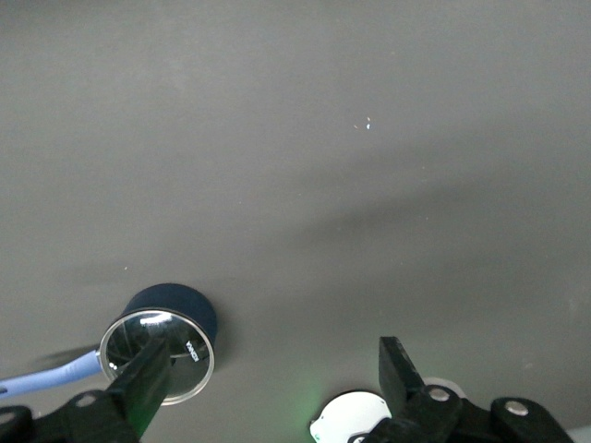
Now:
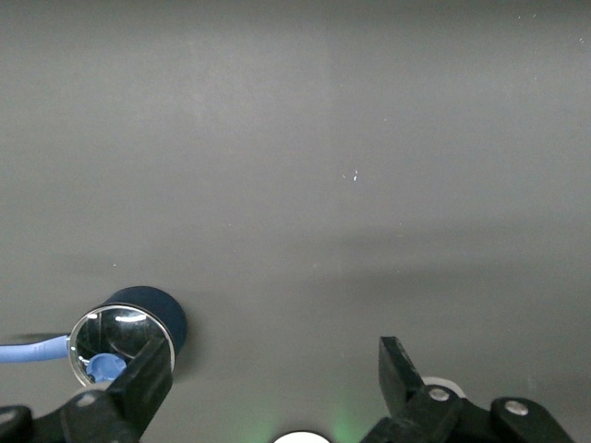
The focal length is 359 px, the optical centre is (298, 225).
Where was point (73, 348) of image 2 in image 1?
[105, 362]
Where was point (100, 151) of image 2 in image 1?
[78, 149]
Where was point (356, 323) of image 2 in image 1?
[391, 278]
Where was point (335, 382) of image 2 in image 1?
[377, 339]
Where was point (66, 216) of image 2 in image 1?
[59, 227]
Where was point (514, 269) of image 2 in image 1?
[549, 192]
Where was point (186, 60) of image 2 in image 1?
[152, 21]
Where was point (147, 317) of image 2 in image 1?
[172, 316]
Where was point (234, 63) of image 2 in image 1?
[208, 15]
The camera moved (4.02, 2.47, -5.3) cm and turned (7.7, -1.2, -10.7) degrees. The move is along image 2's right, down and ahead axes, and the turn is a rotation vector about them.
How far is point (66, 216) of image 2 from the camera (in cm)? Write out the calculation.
Match in image 1: (59, 227)
Lens distortion: small
With the camera's turn undone = (59, 227) rotated by (-7.7, 1.2, 10.7) degrees = (69, 231)
Shift in y = 231 − 216 = 15 px
Pixels from centre = 231 − 225 = 6 px
Depth = (focal length × move down − pixels from centre × move ahead) ÷ shift = (359 × 2.47 − 6 × (-5.3)) ÷ 15 = (886.73 − (-31.8)) ÷ 15 = 918.53 ÷ 15 = 61.2 cm
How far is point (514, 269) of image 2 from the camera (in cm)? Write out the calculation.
Match in image 1: (549, 192)
Lens distortion: small
With the camera's turn undone = (549, 192) rotated by (-7.7, 1.2, 10.7) degrees = (559, 289)
Shift in x = 559 − 514 = 45 px
Pixels from centre = 559 − 298 = 261 px
Depth = (focal length × move right − pixels from centre × move ahead) ÷ shift = (359 × 4.02 − 261 × (-5.3)) ÷ 45 = (1443.18 − (-1383.3)) ÷ 45 = 2826.48 ÷ 45 = 62.8 cm
